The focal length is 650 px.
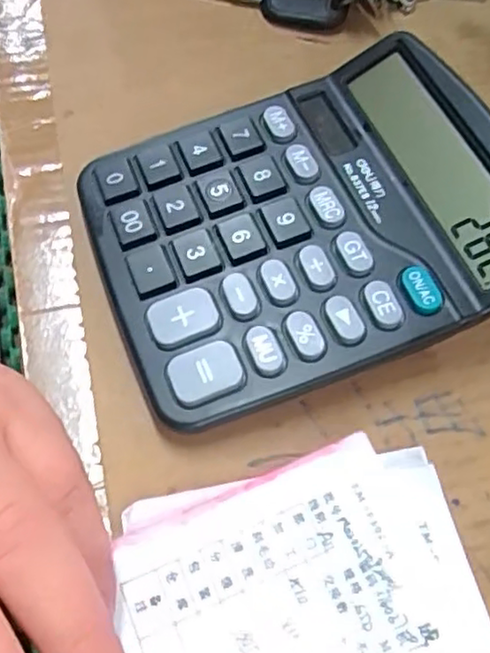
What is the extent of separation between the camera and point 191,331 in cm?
21.6

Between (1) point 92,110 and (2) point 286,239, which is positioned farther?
(1) point 92,110

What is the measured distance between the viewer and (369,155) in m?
0.244

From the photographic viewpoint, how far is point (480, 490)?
8.55 inches

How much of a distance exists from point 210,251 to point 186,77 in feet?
0.392

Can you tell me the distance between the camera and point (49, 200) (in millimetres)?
399

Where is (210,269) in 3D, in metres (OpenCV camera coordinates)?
(-0.012, -0.020, 0.225)

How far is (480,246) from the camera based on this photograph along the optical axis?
0.734 feet

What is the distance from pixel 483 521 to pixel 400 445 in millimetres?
33

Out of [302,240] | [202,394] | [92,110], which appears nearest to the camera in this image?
[202,394]

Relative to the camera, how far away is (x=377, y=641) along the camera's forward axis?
19.1 cm

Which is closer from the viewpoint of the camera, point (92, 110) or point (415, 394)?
point (415, 394)

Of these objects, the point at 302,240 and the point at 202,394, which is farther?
the point at 302,240

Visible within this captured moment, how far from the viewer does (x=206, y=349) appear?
212 mm

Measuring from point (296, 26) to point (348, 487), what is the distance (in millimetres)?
222

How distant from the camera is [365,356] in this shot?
0.213m

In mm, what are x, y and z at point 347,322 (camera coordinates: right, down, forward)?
(33, -2, 215)

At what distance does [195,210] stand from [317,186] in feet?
0.149

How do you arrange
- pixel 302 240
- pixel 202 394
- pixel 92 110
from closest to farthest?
pixel 202 394
pixel 302 240
pixel 92 110

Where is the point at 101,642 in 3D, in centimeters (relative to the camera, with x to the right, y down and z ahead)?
(-3.1, 6.7, 14.1)

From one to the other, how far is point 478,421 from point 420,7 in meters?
0.221

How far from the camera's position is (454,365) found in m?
0.237
